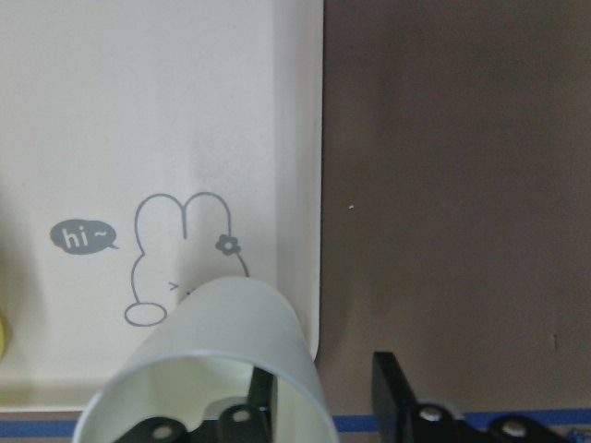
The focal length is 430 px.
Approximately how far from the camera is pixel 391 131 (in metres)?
0.184

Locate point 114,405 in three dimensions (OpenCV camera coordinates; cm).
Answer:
(-5.7, 5.7, 13.3)

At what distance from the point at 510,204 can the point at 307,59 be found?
4.38 inches

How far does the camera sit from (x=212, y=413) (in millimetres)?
191

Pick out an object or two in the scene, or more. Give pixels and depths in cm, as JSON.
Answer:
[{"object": "white cup", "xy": [223, 354], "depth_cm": 11.8}, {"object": "grey line-drawn bunny", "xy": [186, 259], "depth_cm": 19.4}]

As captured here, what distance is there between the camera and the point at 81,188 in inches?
7.24

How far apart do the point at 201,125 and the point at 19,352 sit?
13.9cm

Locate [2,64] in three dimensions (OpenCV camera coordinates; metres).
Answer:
(-0.118, -0.064, 0.170)

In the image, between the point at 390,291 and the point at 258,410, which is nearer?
the point at 258,410

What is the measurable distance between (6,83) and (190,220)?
9.1cm

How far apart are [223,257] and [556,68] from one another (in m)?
0.164

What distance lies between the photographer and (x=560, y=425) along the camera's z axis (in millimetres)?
226

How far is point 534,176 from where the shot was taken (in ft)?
0.628

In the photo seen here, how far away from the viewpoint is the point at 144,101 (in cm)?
17.6

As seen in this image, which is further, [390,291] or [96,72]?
[390,291]

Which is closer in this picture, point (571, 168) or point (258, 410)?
point (258, 410)

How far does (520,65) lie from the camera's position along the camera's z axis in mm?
179

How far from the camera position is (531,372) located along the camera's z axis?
0.712 ft
